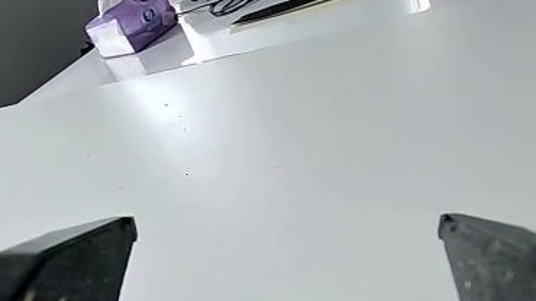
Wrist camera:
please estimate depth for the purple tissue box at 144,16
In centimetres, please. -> about 72.3cm
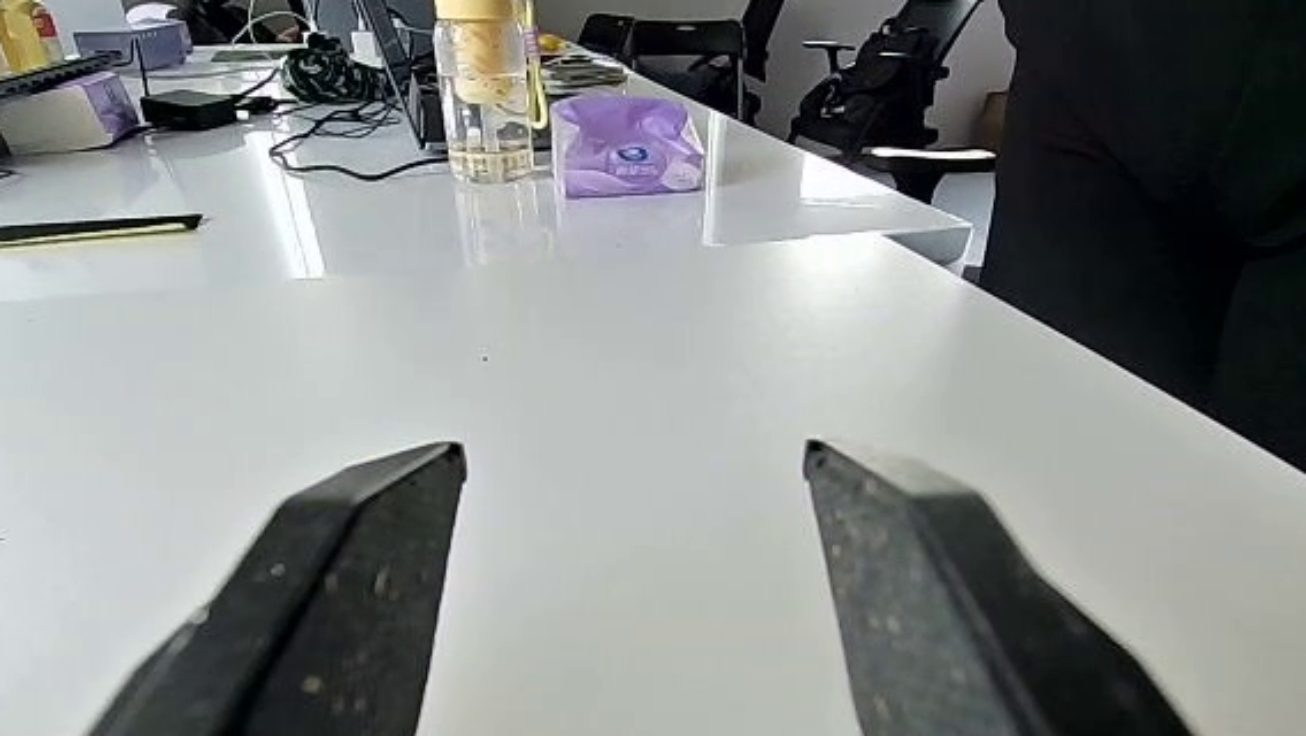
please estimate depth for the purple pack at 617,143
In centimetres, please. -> about 56.9cm
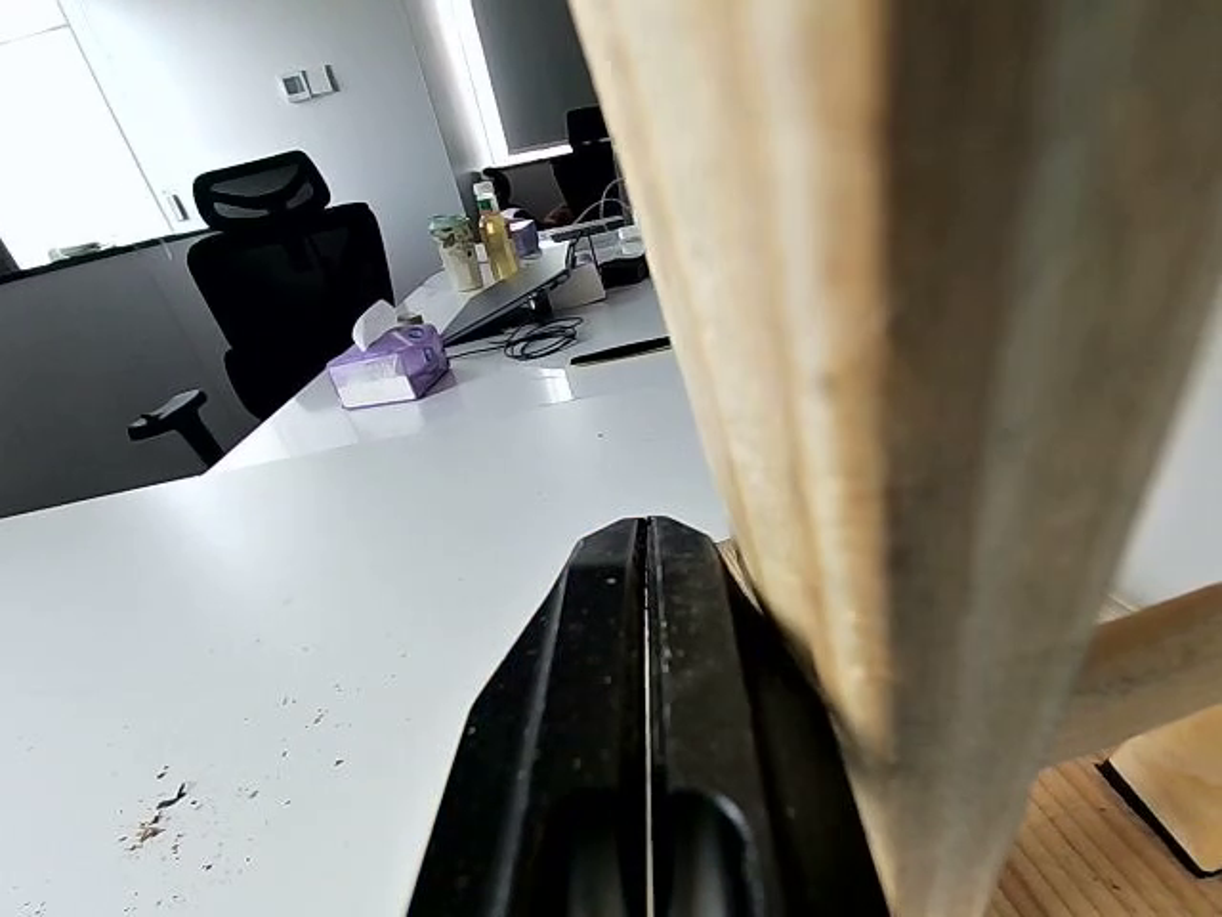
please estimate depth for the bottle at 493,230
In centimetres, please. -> about 117.1cm
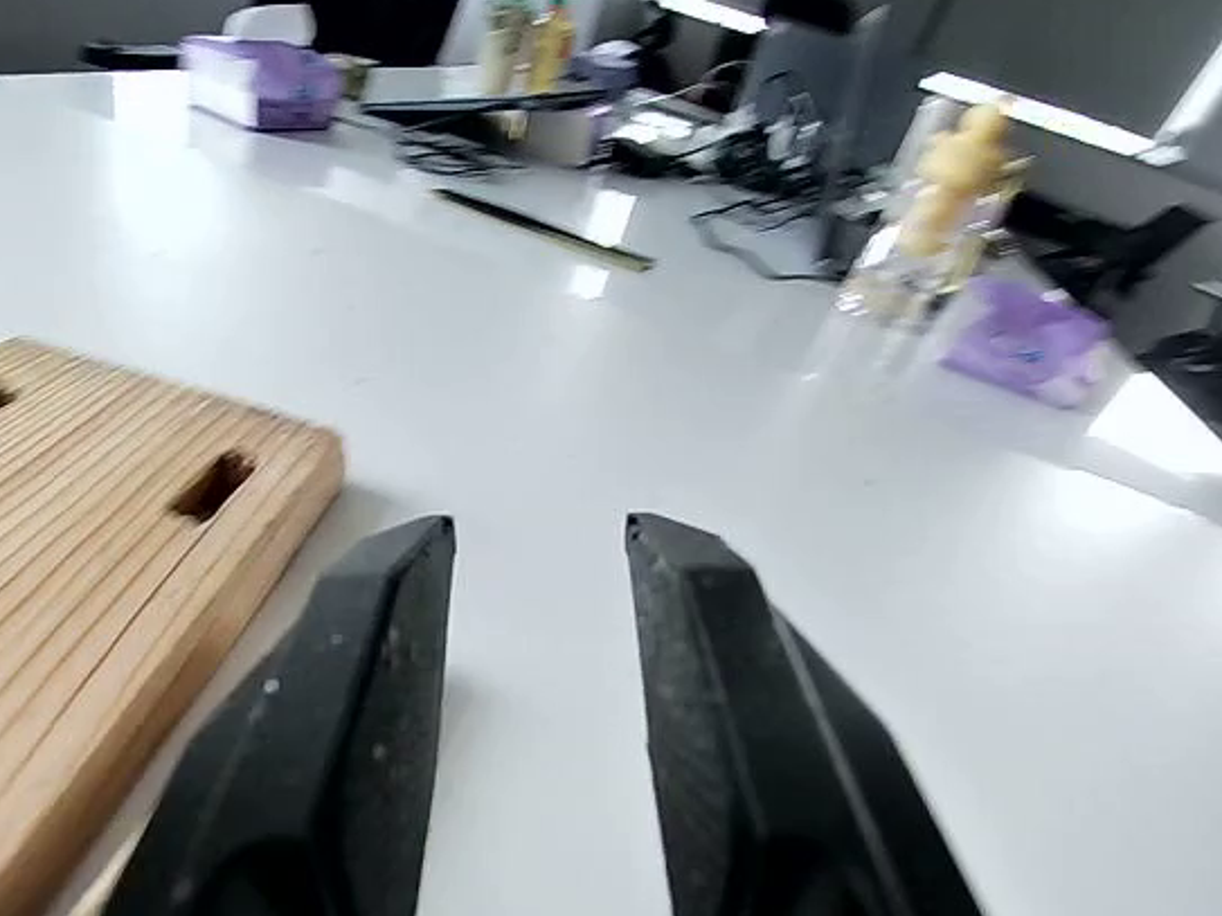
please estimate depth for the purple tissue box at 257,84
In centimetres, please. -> about 64.9cm
